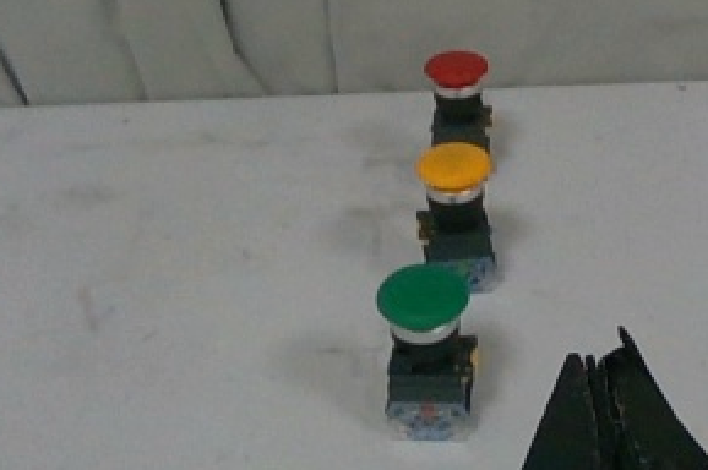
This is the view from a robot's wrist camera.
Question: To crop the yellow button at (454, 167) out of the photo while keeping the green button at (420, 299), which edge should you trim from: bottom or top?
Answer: Top.

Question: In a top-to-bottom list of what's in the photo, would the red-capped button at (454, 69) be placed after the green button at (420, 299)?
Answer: No.

